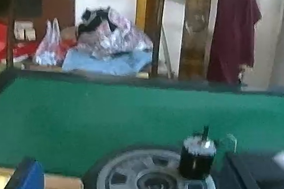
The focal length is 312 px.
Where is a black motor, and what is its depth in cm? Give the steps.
Position in the image: (197, 157)
Edge pixels: (181, 150), (215, 156)
Apparent span = sqrt((215 - 181)^2 + (156 - 150)^2) = 35 px
Physical span: about 5.4 cm
Depth = focal length * physical span / apparent span = 312 * 5.4 / 35 = 48.1 cm
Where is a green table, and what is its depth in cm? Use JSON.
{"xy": [107, 126], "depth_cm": 60.7}
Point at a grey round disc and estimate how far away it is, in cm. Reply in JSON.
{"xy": [128, 187], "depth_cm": 44.9}
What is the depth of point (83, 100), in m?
0.712
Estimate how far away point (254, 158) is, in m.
0.137
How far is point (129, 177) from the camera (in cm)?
47.2
